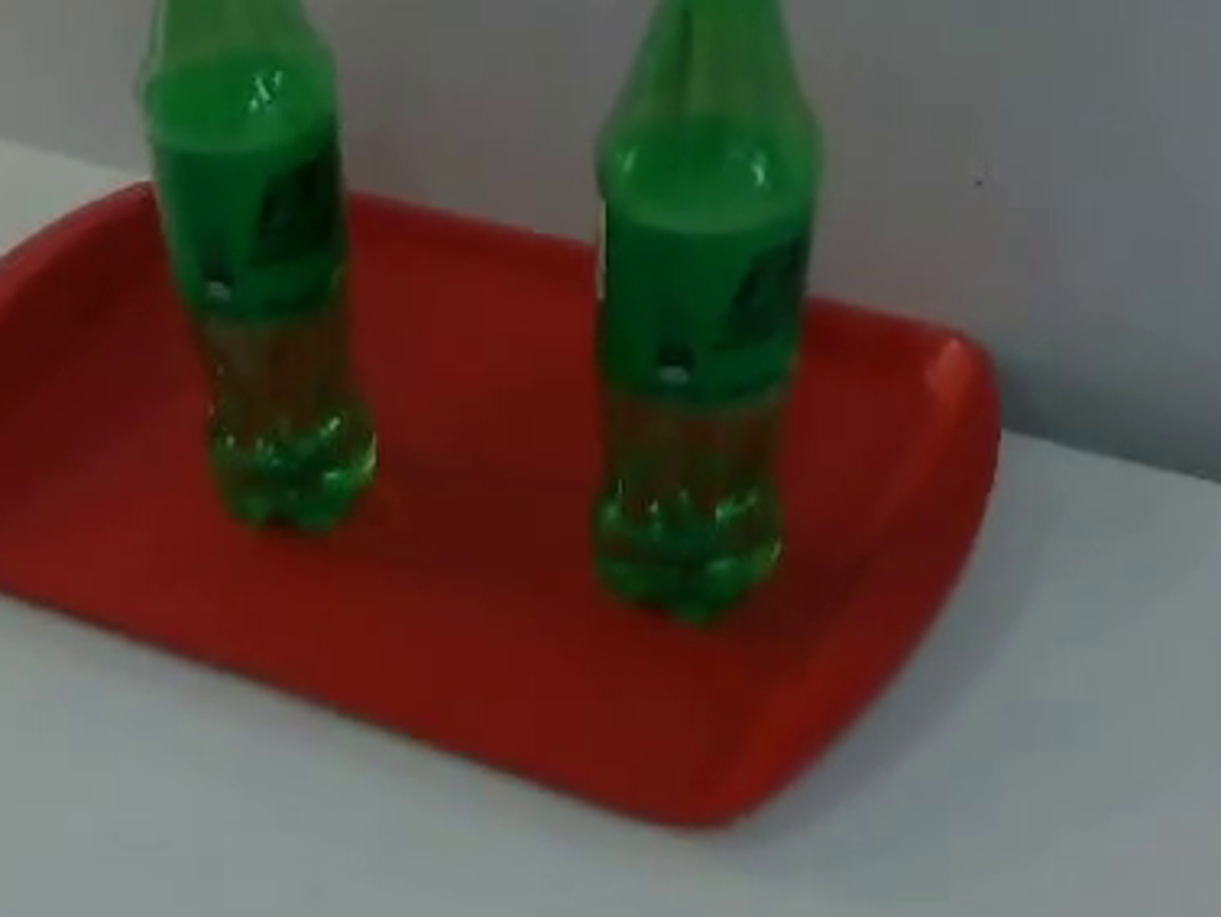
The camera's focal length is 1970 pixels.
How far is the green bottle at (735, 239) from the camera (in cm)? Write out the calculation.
True span ≈ 5.7 cm
Edges: (603, 238), (810, 240)
Apparent span = √((810 - 603)² + (240 - 238)²) = 207 px
Depth = focal length × true span / apparent span = 1970 × 5.7 / 207 = 54.2 cm
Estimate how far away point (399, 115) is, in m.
0.778
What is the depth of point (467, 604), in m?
0.660
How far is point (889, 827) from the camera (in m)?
0.581
